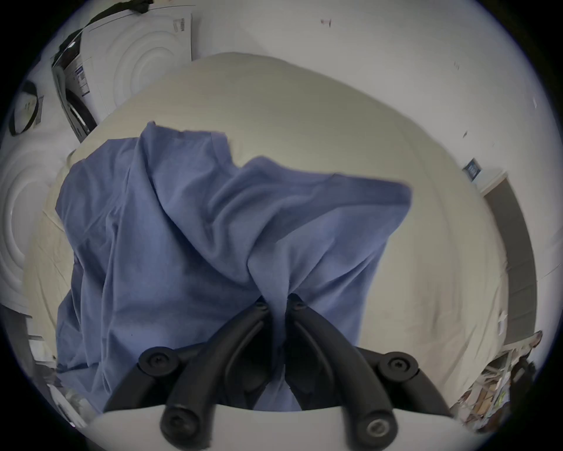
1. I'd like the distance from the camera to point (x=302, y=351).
0.067 m
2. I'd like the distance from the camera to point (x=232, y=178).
0.157 m
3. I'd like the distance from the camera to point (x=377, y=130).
0.306 m
